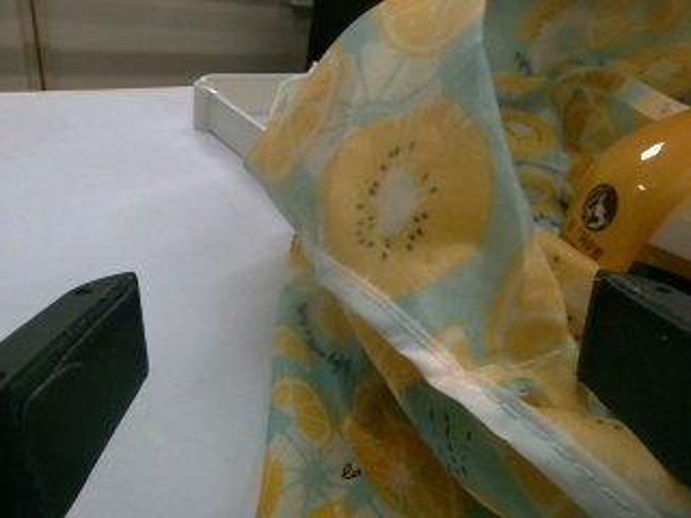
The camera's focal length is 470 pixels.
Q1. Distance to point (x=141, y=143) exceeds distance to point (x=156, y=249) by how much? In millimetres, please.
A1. Behind point (x=156, y=249), at a greater camera distance, sits point (x=141, y=143), by 97mm.

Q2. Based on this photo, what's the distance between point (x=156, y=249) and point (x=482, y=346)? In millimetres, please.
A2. The straight-line distance between point (x=156, y=249) and point (x=482, y=346) is 190mm.

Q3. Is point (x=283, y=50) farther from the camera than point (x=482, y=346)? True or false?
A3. true

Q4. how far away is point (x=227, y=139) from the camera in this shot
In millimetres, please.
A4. Point (x=227, y=139) has a depth from the camera of 367mm.

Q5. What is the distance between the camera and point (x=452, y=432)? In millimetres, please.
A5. The camera sees point (x=452, y=432) at a depth of 106mm.

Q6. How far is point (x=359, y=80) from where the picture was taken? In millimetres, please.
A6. Point (x=359, y=80) has a depth from the camera of 139mm.

